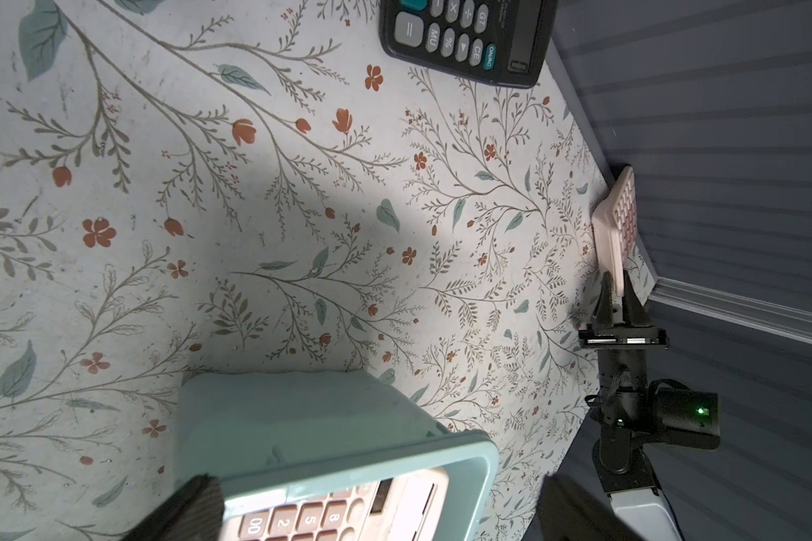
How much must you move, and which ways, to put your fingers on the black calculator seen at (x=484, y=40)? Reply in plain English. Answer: Looks like 90 mm to the right, 141 mm up and 273 mm forward.
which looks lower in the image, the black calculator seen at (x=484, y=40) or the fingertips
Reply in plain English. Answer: In the image, the fingertips appear lower than the black calculator seen at (x=484, y=40).
